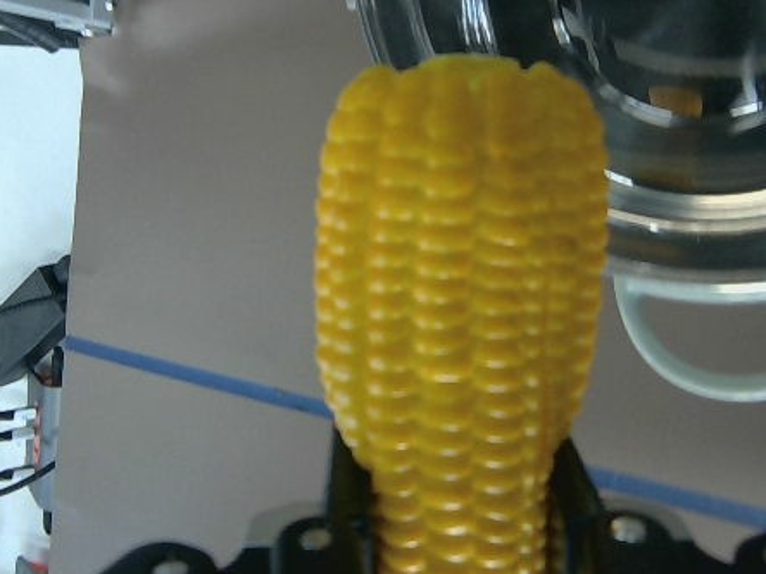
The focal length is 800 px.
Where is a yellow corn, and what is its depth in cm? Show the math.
Location: (461, 255)
Edge pixels: (318, 323), (596, 323)
Span in pixels = 596 - 318 = 278 px
Physical span ≈ 4.4 cm
Distance from the camera = focal length · physical span / span in pixels = 800 · 4.4 / 278 = 12.7 cm
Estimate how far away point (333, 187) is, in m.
0.13
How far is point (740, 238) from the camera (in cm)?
26.6
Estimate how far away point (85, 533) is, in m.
0.53
